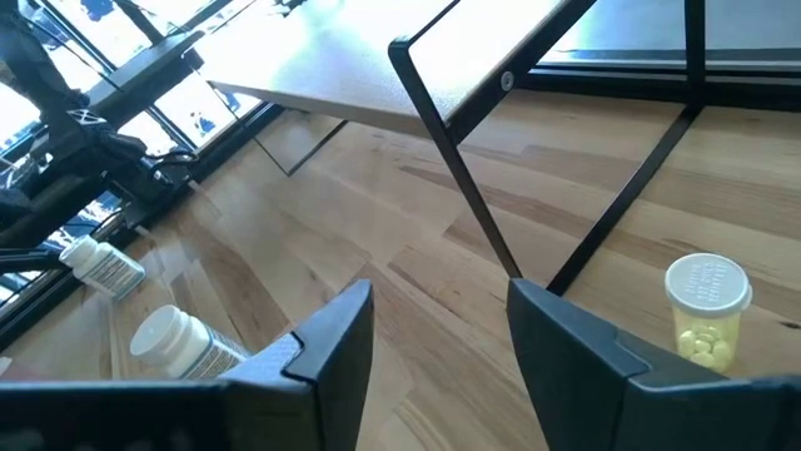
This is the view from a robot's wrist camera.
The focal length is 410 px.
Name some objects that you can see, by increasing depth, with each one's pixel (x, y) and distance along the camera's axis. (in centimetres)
1. clear yellow pill bottle: [709, 293]; 15.7 cm
2. white pill bottle: [175, 342]; 27.6 cm
3. white pill bottle: [103, 267]; 49.7 cm

